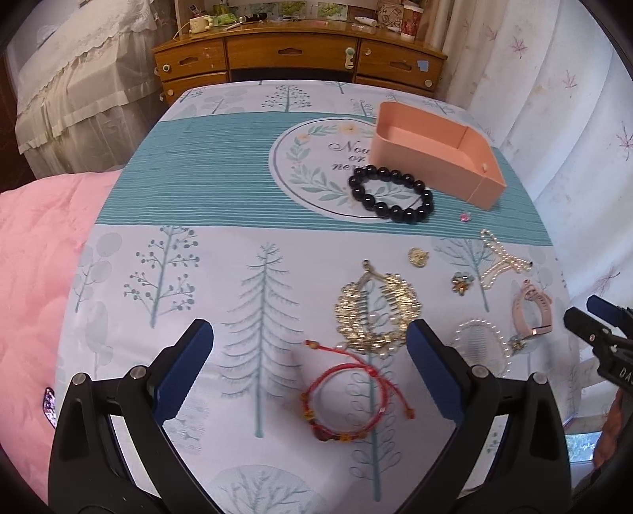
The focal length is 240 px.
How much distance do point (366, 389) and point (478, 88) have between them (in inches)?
34.69

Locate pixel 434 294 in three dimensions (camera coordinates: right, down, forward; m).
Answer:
(0.122, 0.044, 0.216)

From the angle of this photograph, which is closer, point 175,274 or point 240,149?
point 175,274

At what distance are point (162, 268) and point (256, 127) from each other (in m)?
0.256

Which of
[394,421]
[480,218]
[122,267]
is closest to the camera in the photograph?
[394,421]

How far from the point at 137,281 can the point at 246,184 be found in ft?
0.553

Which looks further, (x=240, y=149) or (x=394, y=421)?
(x=240, y=149)

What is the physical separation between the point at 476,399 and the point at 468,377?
0.012m

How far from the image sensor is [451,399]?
0.203ft

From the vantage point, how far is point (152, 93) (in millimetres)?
863

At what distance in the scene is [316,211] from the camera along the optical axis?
0.855 feet

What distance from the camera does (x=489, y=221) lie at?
0.272 metres

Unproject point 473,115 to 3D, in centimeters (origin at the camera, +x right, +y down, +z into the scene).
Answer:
(54.2, -45.0, 58.4)

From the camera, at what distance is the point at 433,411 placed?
0.159 m

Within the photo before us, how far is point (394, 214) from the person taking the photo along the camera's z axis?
0.251m

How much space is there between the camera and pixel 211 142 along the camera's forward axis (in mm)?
322

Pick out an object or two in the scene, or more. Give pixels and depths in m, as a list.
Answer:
- tree-print cloth (178,206): 0.259 m

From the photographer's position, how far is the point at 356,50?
2.307 feet
